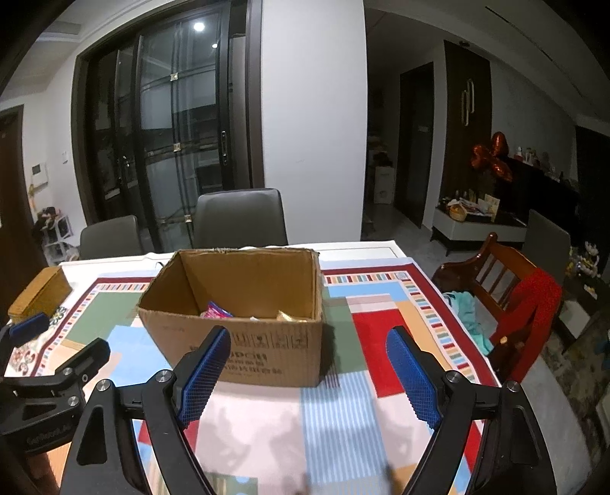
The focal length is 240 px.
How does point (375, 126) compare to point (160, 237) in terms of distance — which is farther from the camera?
point (375, 126)

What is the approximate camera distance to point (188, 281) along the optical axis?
1.250 ft

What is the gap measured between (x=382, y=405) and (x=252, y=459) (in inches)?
7.49

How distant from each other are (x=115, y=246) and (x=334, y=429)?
97.4 cm

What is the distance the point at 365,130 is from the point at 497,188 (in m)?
2.03

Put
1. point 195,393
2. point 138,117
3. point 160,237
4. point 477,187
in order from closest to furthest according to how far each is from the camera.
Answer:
point 195,393 → point 138,117 → point 160,237 → point 477,187

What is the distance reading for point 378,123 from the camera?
3.19m

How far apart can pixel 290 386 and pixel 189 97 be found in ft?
5.27

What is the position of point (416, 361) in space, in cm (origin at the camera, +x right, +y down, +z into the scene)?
(4.4, 4.0, 8.2)

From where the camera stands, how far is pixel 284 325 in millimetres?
226

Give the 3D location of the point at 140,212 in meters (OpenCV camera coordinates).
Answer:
(-1.312, -0.389, 1.471)

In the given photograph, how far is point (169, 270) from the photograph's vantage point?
12.77 inches

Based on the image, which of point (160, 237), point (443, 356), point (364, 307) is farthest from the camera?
point (160, 237)

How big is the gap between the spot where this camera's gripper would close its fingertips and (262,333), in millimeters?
121

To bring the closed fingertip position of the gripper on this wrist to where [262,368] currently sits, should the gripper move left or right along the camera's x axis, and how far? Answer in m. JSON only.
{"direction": "left", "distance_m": 0.060}

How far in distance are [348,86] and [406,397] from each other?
1401 mm

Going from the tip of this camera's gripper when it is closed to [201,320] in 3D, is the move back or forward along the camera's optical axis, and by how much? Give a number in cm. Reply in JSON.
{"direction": "forward", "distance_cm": 9.9}

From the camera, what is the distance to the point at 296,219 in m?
1.44

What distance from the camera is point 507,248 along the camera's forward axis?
1.820 ft

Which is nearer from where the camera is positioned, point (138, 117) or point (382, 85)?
point (138, 117)

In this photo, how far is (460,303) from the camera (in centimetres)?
63.9

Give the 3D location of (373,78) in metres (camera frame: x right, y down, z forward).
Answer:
(1.044, -2.990, 2.848)

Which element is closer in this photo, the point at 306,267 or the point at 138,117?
the point at 306,267

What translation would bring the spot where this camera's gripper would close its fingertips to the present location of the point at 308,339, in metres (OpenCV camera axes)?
(-0.001, 0.044, 0.109)

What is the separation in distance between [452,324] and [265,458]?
405 mm

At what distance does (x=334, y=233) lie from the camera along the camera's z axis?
4.940 feet

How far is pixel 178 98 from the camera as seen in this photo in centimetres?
105.7
